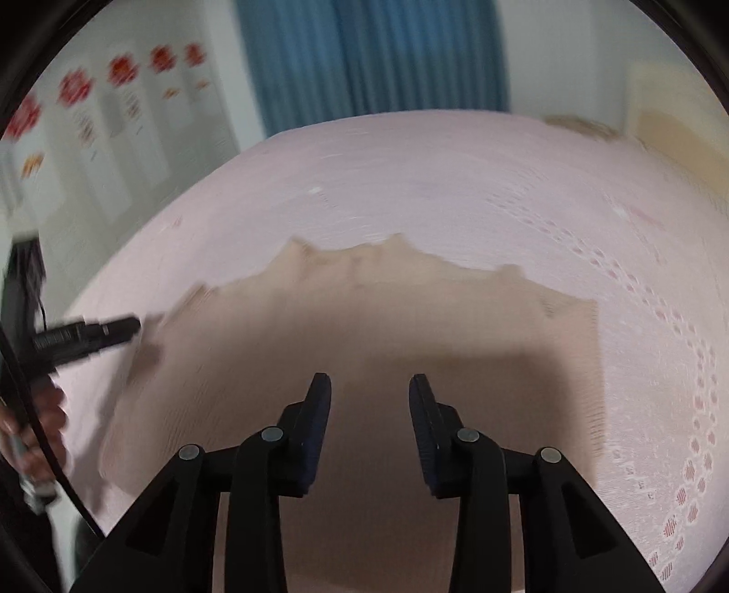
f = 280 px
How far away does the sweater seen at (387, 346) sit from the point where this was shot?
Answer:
Looks like 194 mm.
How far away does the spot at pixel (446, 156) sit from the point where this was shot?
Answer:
Looks like 511 mm.
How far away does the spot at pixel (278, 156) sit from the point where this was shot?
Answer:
Looks like 793 mm.
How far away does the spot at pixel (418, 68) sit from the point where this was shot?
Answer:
Looks like 1374 mm.
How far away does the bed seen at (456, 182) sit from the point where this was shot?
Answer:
Looks like 405 mm.
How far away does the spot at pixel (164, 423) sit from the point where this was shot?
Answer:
Looks like 169 mm.
